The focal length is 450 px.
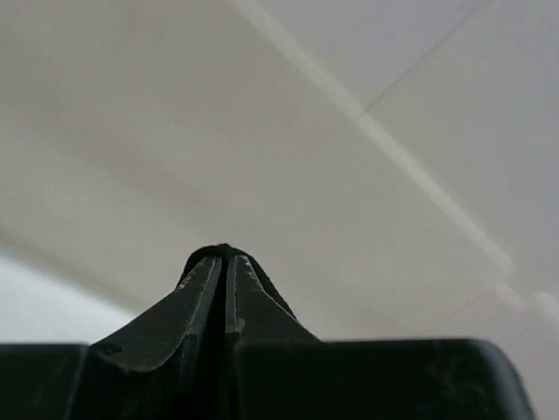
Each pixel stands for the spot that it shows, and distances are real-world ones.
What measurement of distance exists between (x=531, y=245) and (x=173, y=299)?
3.245ft

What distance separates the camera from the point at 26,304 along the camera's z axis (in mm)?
667

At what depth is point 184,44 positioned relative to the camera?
582 mm

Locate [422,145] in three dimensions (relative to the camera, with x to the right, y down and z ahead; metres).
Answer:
(0.228, -0.103, 0.750)

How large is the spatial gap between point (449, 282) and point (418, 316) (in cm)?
10.7

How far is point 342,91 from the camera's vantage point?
0.672m

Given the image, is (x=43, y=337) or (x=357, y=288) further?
(x=357, y=288)

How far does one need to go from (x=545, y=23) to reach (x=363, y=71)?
26.7cm

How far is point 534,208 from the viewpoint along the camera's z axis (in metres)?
0.878

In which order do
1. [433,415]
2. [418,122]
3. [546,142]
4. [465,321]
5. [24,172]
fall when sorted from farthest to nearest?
[465,321]
[546,142]
[418,122]
[24,172]
[433,415]

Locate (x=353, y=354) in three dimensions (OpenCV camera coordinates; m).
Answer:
(0.005, 0.011, 0.034)

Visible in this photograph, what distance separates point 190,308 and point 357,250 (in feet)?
2.573

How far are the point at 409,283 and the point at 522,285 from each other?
25.4 centimetres

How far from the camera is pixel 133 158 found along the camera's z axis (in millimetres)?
662

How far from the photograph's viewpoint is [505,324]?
3.141 feet

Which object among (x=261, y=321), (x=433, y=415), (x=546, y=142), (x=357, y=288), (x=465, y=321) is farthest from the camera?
(x=465, y=321)

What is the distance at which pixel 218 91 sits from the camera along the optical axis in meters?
0.627

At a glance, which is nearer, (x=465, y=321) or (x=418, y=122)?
(x=418, y=122)

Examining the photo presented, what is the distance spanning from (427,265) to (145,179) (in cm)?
57.2

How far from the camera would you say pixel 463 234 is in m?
0.887

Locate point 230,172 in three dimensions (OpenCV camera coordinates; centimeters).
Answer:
(-7.8, -5.9, 70.8)

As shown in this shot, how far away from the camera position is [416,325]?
103.4cm

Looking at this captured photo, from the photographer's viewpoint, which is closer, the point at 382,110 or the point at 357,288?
the point at 382,110
